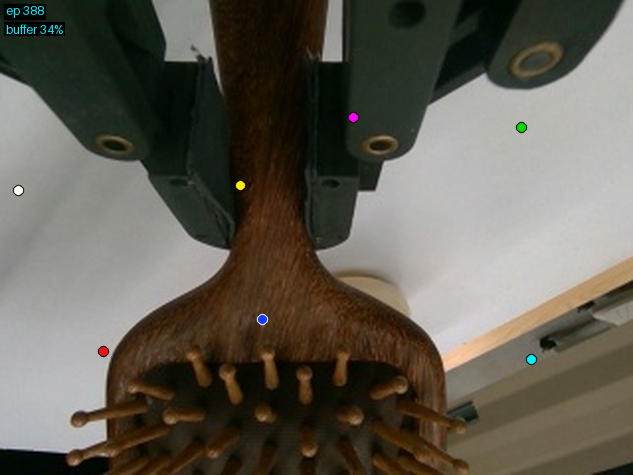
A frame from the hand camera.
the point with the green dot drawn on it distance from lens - 23.4cm.
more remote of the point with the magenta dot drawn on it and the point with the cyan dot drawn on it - The point with the cyan dot drawn on it.
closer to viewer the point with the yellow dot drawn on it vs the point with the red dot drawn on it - The point with the yellow dot drawn on it.
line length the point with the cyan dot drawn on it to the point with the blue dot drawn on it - 220.9cm.
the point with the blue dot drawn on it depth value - 8.6cm.
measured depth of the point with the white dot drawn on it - 21.0cm.
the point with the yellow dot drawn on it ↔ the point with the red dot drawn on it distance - 30.4cm.
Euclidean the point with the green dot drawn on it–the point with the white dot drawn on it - 26.3cm.
